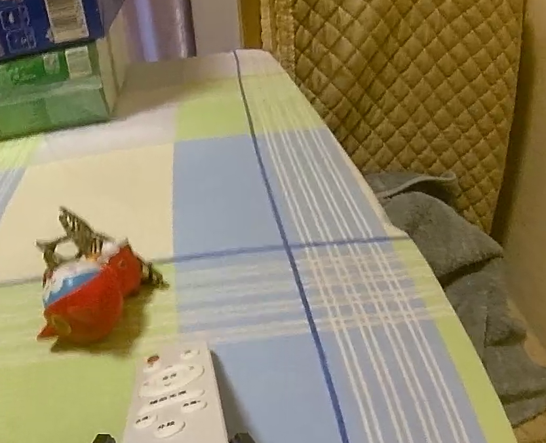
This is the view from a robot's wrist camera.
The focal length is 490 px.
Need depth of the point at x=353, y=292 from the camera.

roughly 29.6 cm

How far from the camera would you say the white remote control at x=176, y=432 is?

roughly 13.1 cm

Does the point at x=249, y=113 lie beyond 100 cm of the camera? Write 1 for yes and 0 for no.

0

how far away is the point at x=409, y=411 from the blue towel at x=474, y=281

roughly 48.0 cm

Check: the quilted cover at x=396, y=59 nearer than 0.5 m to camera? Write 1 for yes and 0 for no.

0

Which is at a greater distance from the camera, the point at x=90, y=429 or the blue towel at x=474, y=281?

the blue towel at x=474, y=281

